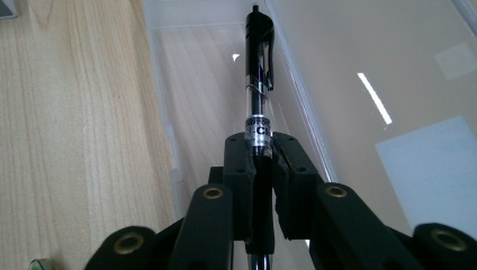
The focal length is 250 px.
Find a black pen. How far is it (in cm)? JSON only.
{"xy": [260, 62], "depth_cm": 10.6}
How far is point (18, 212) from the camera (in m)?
0.106
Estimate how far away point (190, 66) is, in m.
0.146
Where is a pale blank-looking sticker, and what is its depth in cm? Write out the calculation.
Position in the image: (455, 59)
Opposite edges: (451, 48), (463, 75)
Apparent size = √((463 - 451)² + (75 - 48)²) = 30 px
True size ≈ 2.4 cm
Depth = focal length · true size / apparent size = 250 · 2.4 / 30 = 20.0 cm
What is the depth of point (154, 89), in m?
0.137
